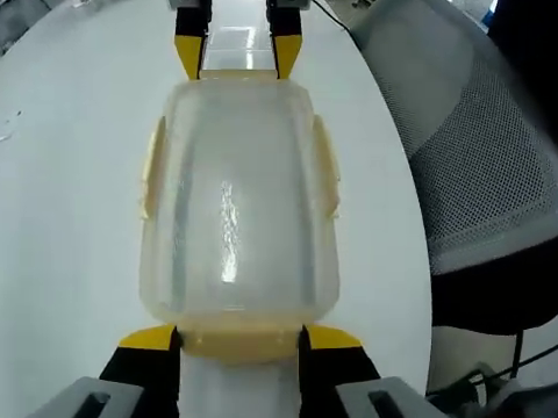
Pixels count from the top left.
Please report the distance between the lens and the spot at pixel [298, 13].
The spot at pixel [298, 13] sits about 13.3 cm away.
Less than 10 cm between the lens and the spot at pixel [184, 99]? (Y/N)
N.
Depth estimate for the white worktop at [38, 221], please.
Its depth is about 16.9 cm.
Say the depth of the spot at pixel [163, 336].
Roughly 8.4 cm from the viewpoint.
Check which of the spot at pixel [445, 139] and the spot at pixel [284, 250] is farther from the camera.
The spot at pixel [445, 139] is the more distant one.
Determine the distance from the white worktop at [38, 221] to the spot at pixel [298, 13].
About 31.4 cm.
